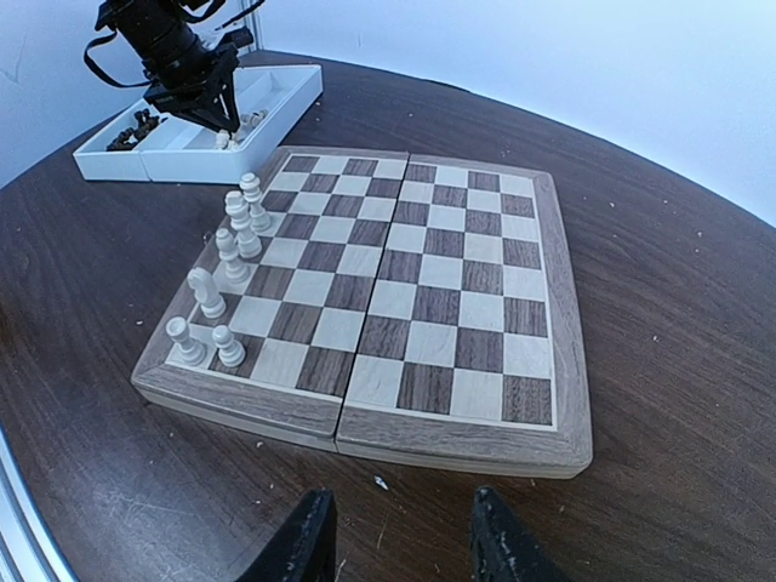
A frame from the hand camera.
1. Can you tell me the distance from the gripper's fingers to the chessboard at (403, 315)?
about 174 mm
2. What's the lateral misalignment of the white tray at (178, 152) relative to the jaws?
232 mm left
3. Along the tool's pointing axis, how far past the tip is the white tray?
about 344 mm
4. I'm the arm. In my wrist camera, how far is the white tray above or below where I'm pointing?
66 mm up
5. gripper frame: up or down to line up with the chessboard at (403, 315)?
down
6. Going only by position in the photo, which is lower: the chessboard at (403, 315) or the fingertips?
the fingertips
